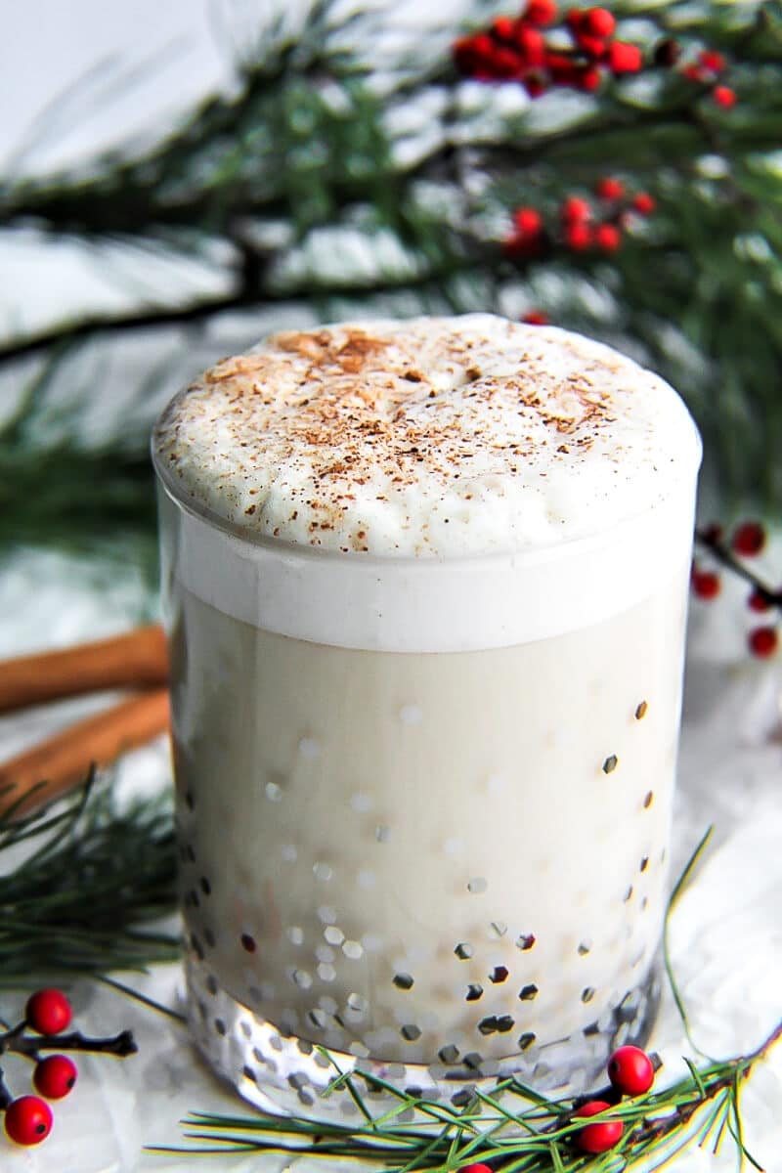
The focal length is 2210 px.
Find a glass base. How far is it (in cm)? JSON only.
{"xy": [312, 1069], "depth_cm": 34.6}
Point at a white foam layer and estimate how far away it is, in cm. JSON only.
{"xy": [427, 441], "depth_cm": 32.2}
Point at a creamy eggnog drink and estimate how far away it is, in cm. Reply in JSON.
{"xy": [424, 702], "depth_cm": 31.2}
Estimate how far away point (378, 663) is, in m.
0.311
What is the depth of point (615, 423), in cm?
32.6
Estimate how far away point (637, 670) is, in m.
0.329
